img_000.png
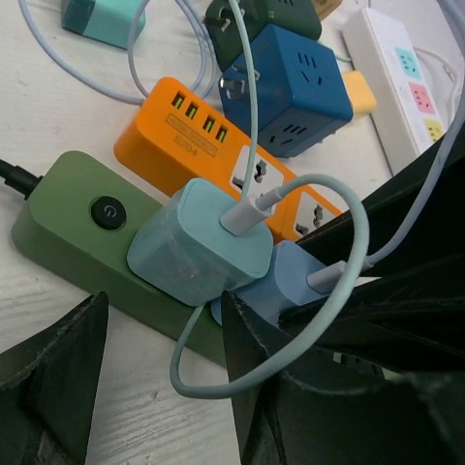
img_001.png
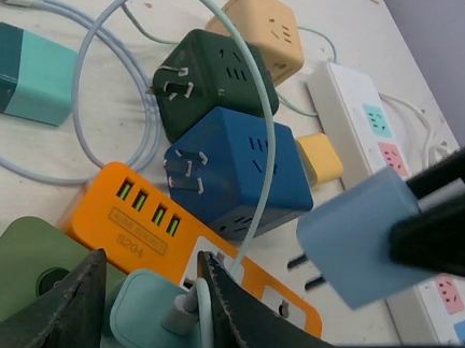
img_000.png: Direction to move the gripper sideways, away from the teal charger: right.
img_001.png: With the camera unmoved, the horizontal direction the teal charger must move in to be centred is right.
